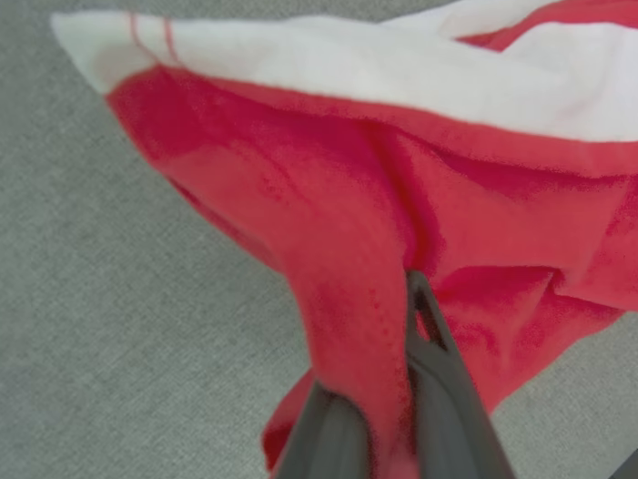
Input: I'd like the distance from the camera to the surface at (236,466). Answer in a sentence.
Output: That's 19.8 cm.
Input: How much distance separates the camera from the shorts at (617,210)? Answer in a sentence.
Output: I'd say 18.6 cm.
Input: closest to cam between the surface at (598,376) and the surface at (15,70)? Answer in a sentence.
Output: The surface at (15,70) sits closer.
Input: Give me the range from the camera to the surface at (65,252). Tell me briefly.
Output: 18.7 cm or so.
Input: Estimate the distance between the camera and the surface at (125,213). Tell me briefly.
Output: 18.6 cm from the camera.
